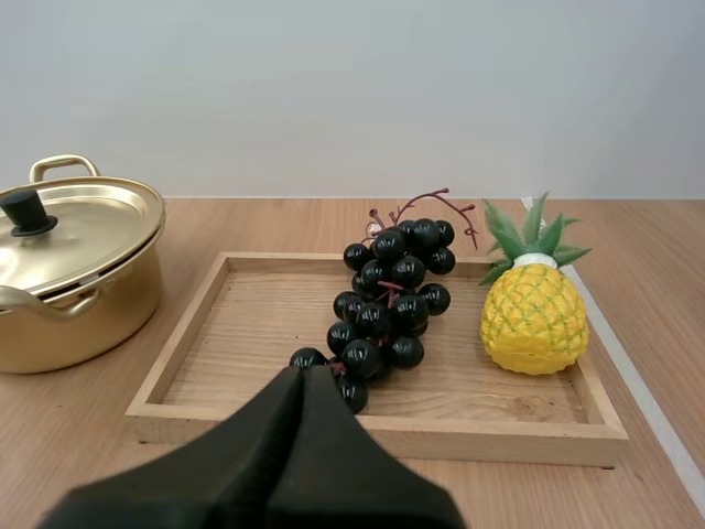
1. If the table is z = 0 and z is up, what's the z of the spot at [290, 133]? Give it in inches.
2.9
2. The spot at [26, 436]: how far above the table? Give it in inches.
0.0
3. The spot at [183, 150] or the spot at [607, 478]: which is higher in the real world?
spot at [183, 150]
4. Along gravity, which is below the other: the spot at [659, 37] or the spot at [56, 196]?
spot at [56, 196]
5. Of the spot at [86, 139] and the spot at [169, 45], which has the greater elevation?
spot at [169, 45]
